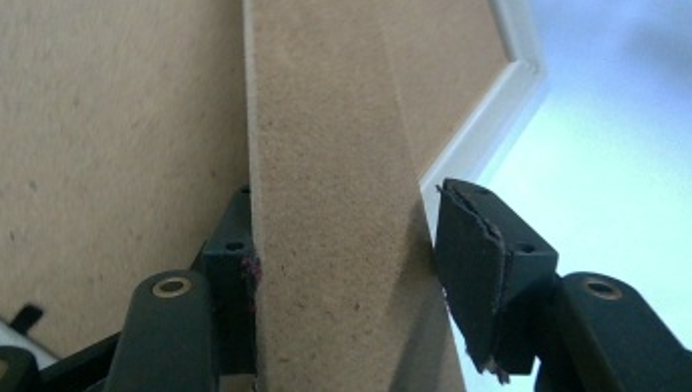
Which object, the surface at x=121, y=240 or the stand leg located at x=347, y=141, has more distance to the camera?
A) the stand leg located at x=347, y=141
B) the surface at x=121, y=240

B

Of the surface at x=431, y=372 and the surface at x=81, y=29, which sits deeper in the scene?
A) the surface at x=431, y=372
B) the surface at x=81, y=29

B

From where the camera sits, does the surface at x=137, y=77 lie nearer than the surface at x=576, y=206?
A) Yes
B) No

A

